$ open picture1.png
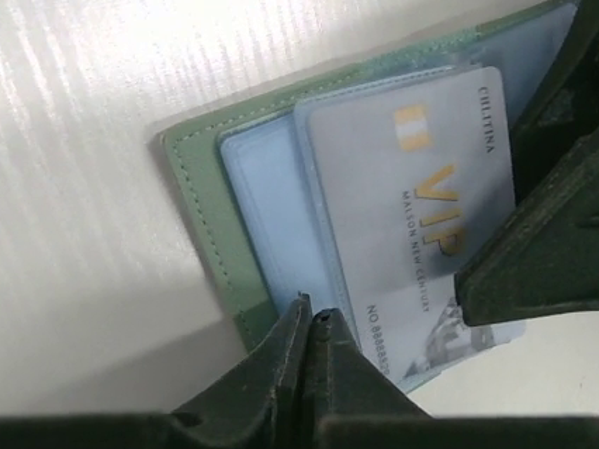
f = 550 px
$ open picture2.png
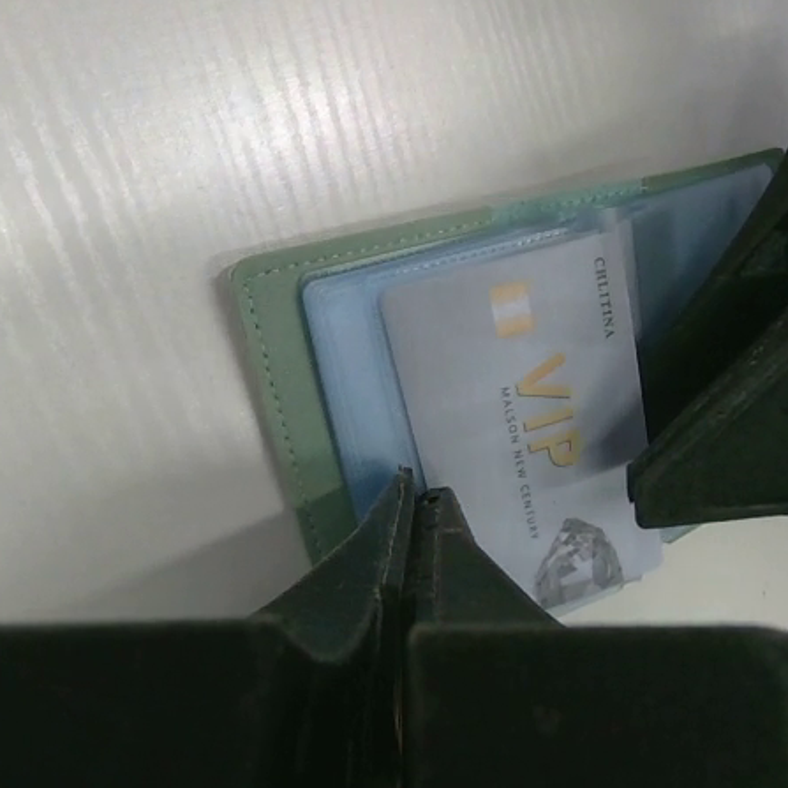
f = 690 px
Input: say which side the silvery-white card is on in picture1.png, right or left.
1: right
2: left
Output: 1
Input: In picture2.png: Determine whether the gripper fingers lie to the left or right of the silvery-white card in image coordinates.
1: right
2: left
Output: 2
